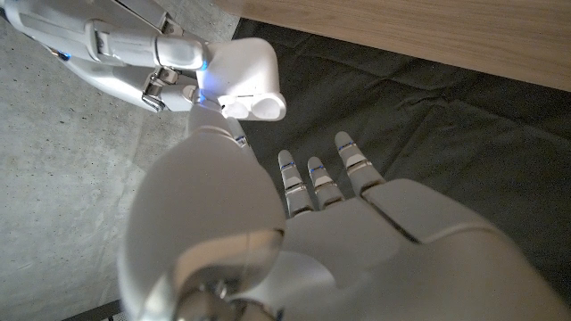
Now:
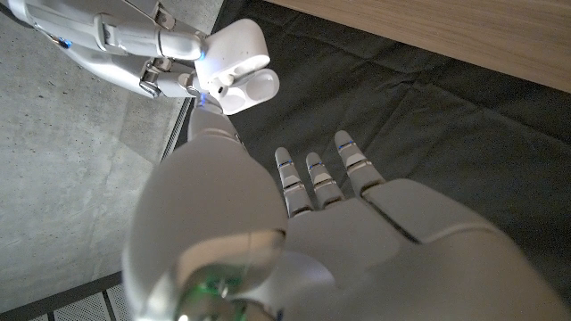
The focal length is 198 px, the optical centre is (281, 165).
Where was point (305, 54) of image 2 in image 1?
[318, 74]
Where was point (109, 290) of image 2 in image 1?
[115, 316]
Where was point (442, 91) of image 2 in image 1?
[470, 107]
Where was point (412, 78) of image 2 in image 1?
[435, 95]
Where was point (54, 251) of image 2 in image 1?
[64, 275]
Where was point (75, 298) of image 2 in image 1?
out of view
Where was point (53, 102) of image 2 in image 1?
[72, 127]
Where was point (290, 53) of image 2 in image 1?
[302, 74]
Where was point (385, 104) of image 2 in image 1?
[407, 122]
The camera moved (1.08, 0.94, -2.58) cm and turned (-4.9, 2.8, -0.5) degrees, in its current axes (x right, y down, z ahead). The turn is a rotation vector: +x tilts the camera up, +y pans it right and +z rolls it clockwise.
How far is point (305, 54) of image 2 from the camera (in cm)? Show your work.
Match in image 1: (318, 74)
Lens distortion: small, but non-square pixels can throw off triangulation
Estimated depth: about 57.8 cm
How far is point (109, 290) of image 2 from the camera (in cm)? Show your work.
Match in image 1: (115, 316)
Lens distortion: small, but non-square pixels can throw off triangulation
Estimated depth: about 111.8 cm
